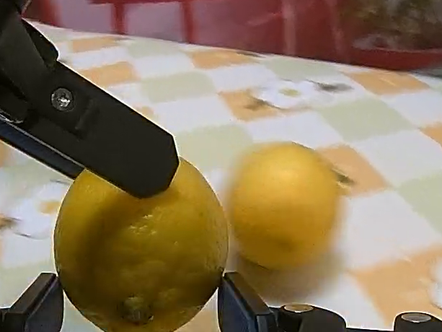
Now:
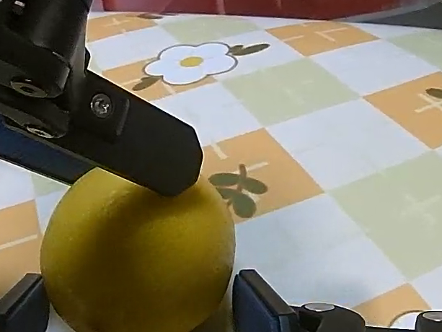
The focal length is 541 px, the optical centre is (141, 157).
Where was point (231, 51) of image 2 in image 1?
[319, 87]
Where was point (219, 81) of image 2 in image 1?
[314, 110]
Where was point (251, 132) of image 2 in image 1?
[338, 145]
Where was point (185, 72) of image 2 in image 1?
[286, 100]
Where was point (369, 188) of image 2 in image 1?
[421, 186]
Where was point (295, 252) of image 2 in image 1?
[371, 221]
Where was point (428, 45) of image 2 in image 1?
out of view
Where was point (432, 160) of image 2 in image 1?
out of view
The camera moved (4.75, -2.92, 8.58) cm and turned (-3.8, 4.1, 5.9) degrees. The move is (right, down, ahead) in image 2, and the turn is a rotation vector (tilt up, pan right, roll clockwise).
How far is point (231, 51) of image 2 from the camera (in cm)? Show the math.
In image 1: (319, 87)
Lens distortion: too large to triangulate
Depth ~ 32.0 cm
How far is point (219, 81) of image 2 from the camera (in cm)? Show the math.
In image 1: (314, 110)
Lens distortion: too large to triangulate
Depth ~ 29.3 cm
